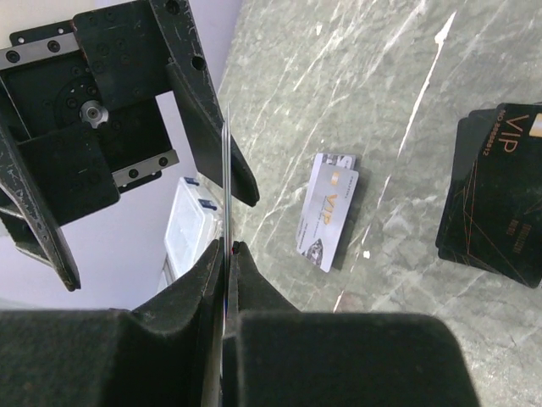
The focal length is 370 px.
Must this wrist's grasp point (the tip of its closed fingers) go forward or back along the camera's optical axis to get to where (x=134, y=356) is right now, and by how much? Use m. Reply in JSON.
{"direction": "back", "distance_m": 0.113}

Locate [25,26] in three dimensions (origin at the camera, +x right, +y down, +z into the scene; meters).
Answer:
(-0.123, -0.089, 0.174)

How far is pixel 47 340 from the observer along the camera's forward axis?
3.0cm

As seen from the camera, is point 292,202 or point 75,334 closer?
point 75,334

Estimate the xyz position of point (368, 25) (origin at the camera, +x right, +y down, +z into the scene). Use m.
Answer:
(0.086, -0.158, 0.330)

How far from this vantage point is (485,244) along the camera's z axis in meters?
0.201

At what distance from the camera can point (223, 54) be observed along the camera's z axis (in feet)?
2.353

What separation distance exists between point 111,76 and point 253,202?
0.106 m

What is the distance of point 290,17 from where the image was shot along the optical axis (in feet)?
1.555

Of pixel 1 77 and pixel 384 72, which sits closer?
pixel 1 77

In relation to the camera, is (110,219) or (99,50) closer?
(99,50)

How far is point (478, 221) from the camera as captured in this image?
0.681 ft

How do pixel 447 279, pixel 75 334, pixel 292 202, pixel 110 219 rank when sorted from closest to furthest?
pixel 75 334, pixel 447 279, pixel 292 202, pixel 110 219

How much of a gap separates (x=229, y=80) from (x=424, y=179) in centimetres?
47.8

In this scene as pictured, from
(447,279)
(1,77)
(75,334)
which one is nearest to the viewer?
(75,334)

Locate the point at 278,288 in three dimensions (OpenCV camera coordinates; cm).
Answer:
(0.7, 8.9, 38.6)

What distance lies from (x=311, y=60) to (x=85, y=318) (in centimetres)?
41.6

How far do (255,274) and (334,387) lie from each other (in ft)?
0.248

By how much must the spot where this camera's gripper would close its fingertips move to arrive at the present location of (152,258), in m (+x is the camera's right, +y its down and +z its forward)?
(-0.254, 0.106, 0.666)

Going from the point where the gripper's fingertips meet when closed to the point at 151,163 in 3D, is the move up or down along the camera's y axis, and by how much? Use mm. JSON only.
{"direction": "up", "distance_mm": 43}

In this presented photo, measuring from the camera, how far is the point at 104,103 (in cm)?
19.6

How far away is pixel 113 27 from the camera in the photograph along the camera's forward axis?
187 millimetres

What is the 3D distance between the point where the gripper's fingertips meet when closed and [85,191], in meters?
0.104

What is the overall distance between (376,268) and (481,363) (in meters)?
0.090

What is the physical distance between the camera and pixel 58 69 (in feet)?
0.613

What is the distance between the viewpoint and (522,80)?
0.675 feet

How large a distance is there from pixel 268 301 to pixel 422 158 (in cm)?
20.6
